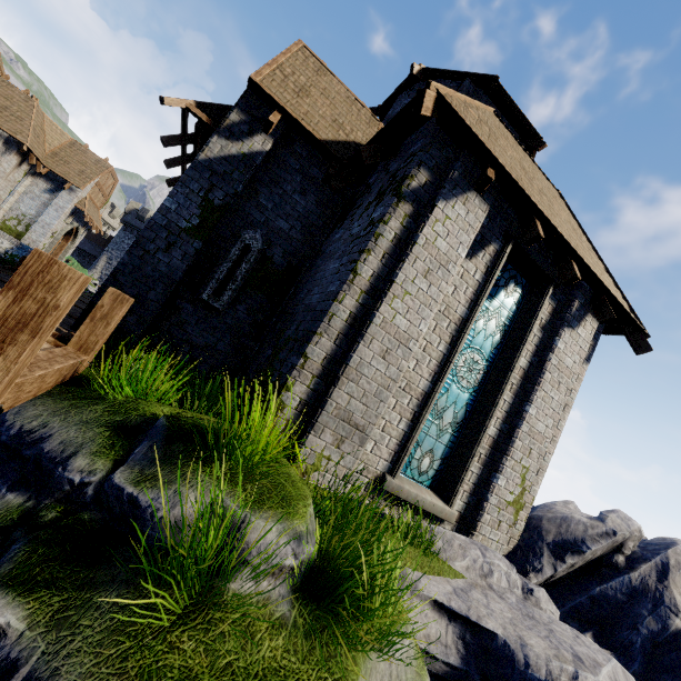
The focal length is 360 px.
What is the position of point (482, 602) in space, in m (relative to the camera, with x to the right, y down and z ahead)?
(1.83, 3.37, 4.56)

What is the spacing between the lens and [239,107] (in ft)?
23.9

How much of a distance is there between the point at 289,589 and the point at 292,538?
0.49m

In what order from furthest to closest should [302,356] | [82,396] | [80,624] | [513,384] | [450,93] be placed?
[513,384] > [450,93] > [302,356] > [82,396] > [80,624]

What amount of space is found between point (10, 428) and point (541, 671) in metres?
5.98

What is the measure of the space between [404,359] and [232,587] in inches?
151

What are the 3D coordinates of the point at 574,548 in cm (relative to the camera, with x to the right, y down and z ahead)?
(463, 409, 698)

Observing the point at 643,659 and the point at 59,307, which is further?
the point at 643,659

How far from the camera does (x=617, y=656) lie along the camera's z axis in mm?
6044

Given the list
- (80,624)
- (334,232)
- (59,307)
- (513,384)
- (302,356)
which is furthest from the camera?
(334,232)

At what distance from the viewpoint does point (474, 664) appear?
3907 mm

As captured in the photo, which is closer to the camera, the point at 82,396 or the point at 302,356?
the point at 82,396

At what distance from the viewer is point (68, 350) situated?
4.88m

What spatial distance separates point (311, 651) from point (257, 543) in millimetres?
830

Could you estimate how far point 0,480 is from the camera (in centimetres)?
317

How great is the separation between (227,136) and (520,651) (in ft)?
30.5

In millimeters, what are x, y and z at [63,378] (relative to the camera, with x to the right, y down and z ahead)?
(-3485, 477, 4505)

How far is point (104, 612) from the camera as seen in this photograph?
90.3 inches

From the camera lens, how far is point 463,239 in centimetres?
602

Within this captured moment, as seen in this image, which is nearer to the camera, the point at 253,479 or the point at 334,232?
the point at 253,479

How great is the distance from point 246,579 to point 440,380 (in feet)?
14.3

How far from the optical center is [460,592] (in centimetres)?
459

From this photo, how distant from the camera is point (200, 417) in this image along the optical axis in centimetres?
455
